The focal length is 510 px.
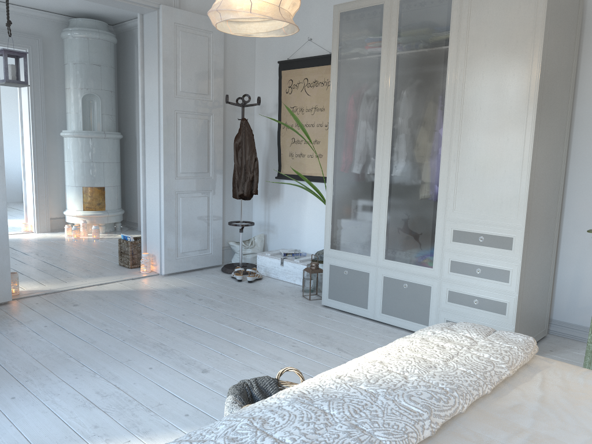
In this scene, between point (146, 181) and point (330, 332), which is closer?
point (330, 332)

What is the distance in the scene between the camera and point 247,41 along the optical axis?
513cm

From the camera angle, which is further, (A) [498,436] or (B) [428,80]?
(B) [428,80]

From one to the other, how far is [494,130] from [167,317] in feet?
7.90

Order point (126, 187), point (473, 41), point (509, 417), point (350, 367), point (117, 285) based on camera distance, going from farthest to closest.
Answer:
point (126, 187)
point (117, 285)
point (473, 41)
point (350, 367)
point (509, 417)

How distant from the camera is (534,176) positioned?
2850mm

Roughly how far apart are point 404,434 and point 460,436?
0.51ft

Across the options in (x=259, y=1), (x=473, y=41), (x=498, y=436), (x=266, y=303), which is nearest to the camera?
(x=498, y=436)

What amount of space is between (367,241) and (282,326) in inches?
118

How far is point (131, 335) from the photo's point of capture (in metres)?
3.18

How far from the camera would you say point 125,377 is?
2.60 metres

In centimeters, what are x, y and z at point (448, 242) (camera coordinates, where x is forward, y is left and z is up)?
(315, -94, -7)

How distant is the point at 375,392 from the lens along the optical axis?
1185mm

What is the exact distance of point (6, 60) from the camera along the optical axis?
4.79m

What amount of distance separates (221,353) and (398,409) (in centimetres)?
197

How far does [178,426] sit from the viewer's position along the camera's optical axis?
84.7 inches

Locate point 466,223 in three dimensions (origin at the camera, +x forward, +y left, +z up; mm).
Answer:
(3054, -1018, 47)

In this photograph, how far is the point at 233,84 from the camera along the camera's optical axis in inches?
200

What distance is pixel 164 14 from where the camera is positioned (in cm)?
433

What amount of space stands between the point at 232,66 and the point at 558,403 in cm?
446

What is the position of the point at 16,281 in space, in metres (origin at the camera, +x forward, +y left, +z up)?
(3.90, 2.13, -0.38)

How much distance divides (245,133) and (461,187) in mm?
2281

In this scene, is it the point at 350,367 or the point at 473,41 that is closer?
the point at 350,367
